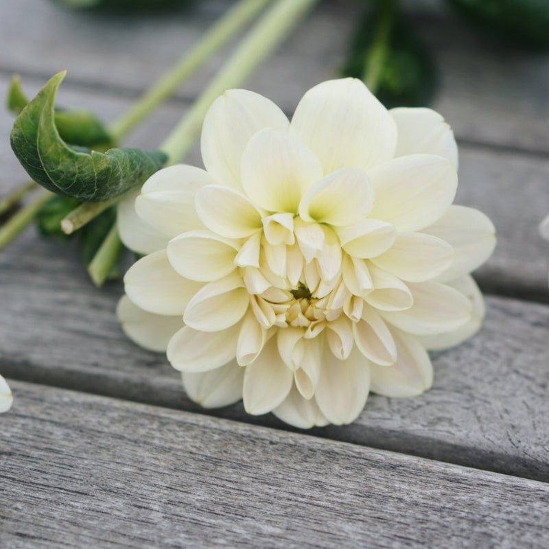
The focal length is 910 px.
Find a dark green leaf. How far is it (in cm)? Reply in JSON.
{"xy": [74, 161], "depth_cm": 23.5}
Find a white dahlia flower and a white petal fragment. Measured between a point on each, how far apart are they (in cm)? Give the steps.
White dahlia flower: pixel (307, 257), depth ~ 23.6 cm
White petal fragment: pixel (345, 125), depth ~ 24.3 cm
Offset across the image ~ 3.7 cm
Depth offset = 24.3 - 23.6 = 0.7 cm
Straight-line distance = sqrt(offset across the image**2 + depth offset**2) = sqrt(3.7**2 + 0.7**2) = 3.8 cm
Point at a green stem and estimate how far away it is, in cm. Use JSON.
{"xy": [106, 257], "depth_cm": 27.9}
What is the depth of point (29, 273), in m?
0.31
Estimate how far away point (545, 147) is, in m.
0.36
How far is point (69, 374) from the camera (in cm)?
28.2
